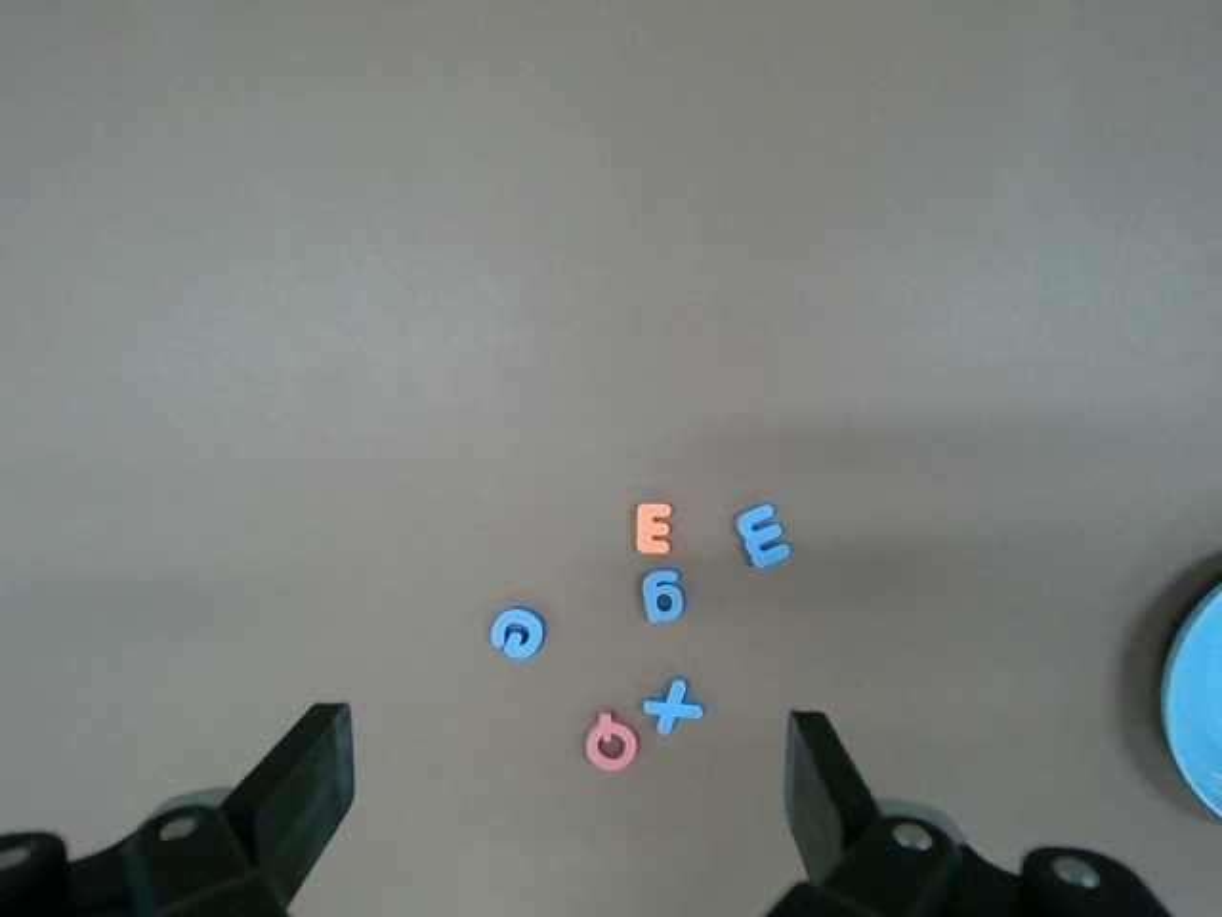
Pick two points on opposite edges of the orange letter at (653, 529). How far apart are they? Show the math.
Actual size ~ 3.2 cm
Endpoints: (653, 503), (653, 553)
Size in pixels = 553 - 503 = 50 px
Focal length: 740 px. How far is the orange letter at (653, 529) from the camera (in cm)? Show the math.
Depth = focal length * actual size / size in pixels = 740 * 3.2 / 50 = 47.4 cm
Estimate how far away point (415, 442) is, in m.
0.469
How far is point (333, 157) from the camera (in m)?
0.448
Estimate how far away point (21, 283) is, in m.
0.456
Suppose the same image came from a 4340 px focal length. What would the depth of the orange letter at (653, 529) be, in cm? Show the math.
Depth = focal length * actual size / size in pixels = 4340 * 3.2 / 50 = 277.8 cm
